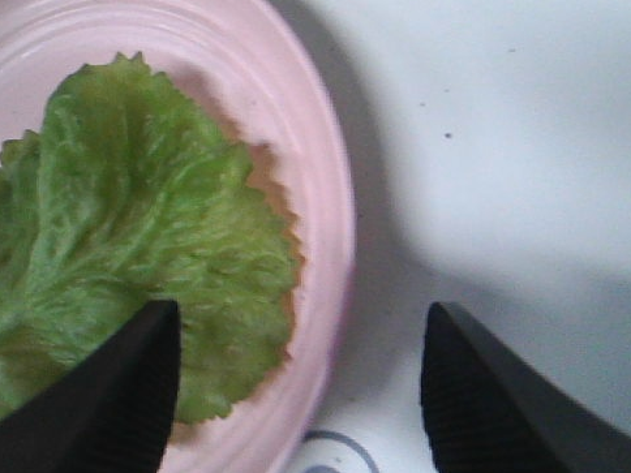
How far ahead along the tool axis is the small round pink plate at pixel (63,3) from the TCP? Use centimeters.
15.1 cm
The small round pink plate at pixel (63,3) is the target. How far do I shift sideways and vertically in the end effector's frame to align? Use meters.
Left by 0.088 m, up by 0.049 m
